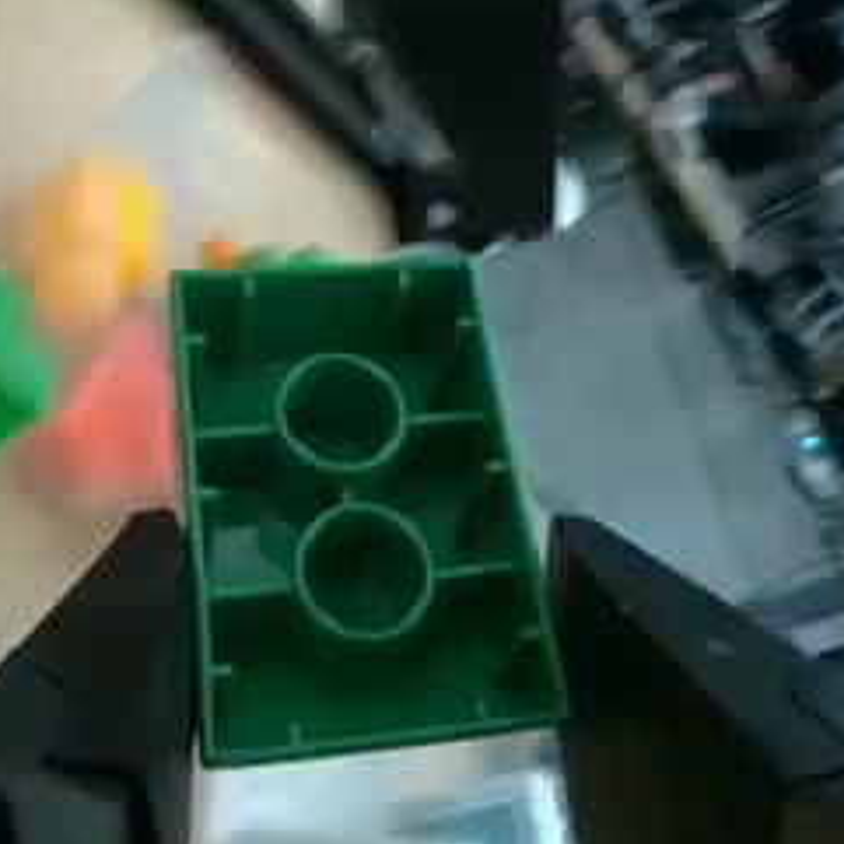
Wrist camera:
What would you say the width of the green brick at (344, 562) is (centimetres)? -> The true width of the green brick at (344, 562) is 3.0 centimetres.
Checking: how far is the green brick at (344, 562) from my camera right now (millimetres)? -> Measured from the camera, the green brick at (344, 562) is 102 millimetres away.
